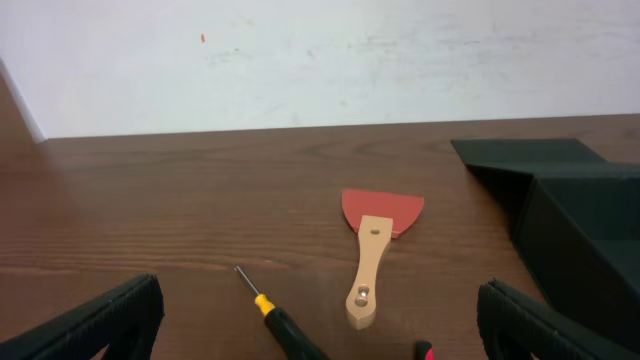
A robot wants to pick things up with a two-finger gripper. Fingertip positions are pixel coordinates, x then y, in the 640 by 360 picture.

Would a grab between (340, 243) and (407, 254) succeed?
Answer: Yes

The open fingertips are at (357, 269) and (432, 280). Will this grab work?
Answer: No

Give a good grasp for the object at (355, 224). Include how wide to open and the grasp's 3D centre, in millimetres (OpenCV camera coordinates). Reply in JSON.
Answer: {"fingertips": [[346, 245], [399, 256]], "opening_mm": 55, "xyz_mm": [50, 71, 331]}

